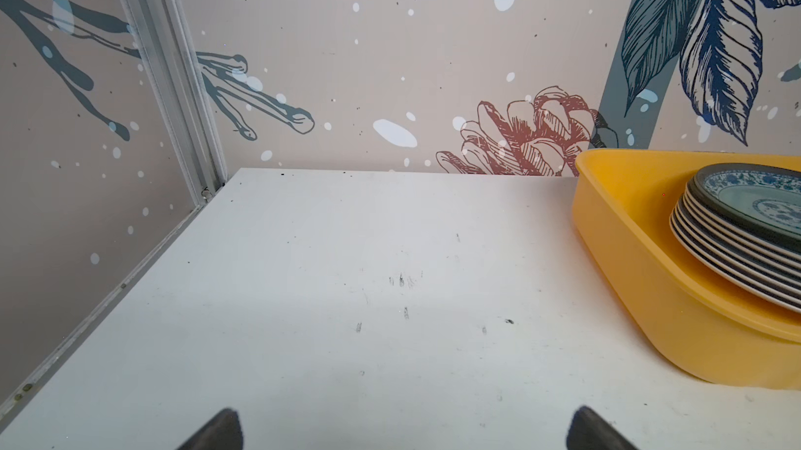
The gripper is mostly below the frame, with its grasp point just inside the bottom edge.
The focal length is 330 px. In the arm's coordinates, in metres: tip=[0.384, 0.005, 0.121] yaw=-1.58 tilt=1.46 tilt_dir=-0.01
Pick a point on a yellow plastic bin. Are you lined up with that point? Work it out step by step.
Yellow plastic bin: at (731, 337)
Spot straight below the gripper: below the picture
Offset right in the picture ≈ 0.194 m
Offset up in the picture ≈ 0.078 m
Picture right, in the arm's axes = (cos(yaw), sin(yaw)) = (cos(-1.58), sin(-1.58)) = (-0.009, -1.000)
Picture up, in the arm's axes = (-sin(yaw), cos(yaw)) = (1.000, -0.009)
Move = offset right * picture right + offset up * picture up = 0.194 * (-0.009, -1.000) + 0.078 * (1.000, -0.009) = (0.076, -0.195) m
Goal = tip + move = (0.384, 0.005) + (0.076, -0.195) = (0.460, -0.190) m
Length of the move = sqrt(0.076^2 + (-0.195)^2) = 0.209 m
Lined up (within 0.02 m)? 0.209 >= 0.02, so no
